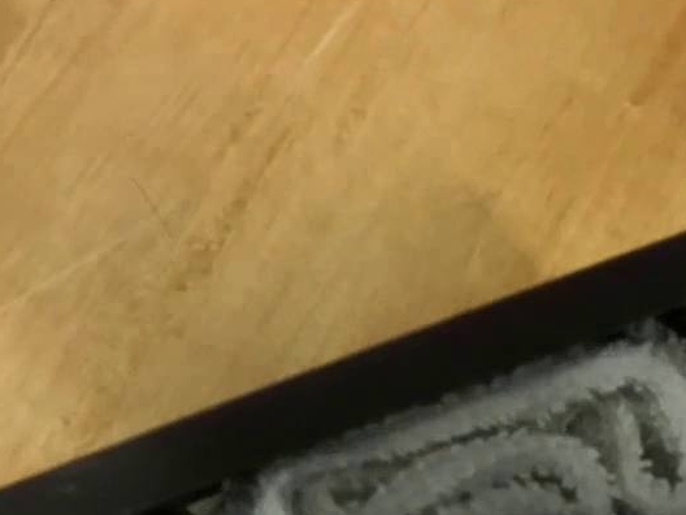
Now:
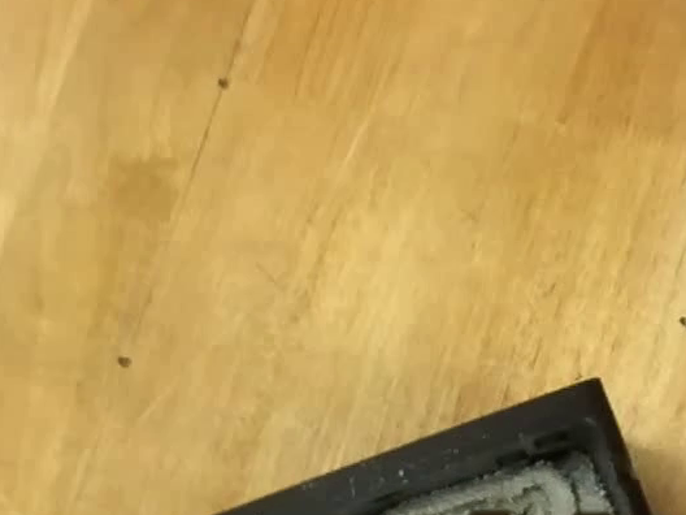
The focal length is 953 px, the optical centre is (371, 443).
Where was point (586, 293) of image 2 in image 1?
hidden
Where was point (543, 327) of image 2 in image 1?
hidden
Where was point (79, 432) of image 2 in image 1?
out of view
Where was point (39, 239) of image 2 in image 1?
out of view
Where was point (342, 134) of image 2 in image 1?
[314, 13]
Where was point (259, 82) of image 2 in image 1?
out of view
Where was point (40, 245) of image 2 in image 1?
out of view
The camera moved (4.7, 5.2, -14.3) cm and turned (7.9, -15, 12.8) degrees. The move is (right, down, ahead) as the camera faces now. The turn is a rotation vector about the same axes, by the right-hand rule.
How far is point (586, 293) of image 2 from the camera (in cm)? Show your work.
Same point in image 1: hidden, so can't triangulate
Estimated depth ≈ 39.6 cm
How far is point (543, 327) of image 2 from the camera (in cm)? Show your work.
Same point in image 1: hidden, so can't triangulate
Estimated depth ≈ 39.7 cm
